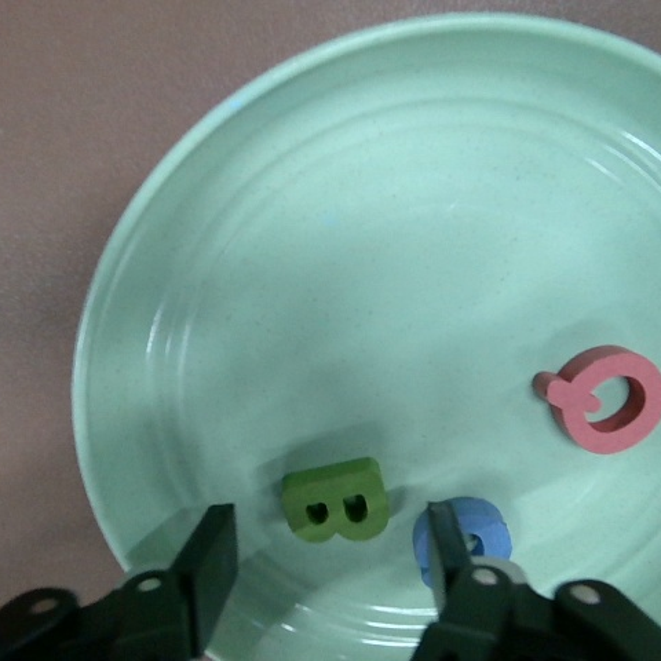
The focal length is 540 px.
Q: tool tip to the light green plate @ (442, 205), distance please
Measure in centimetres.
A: 10.1cm
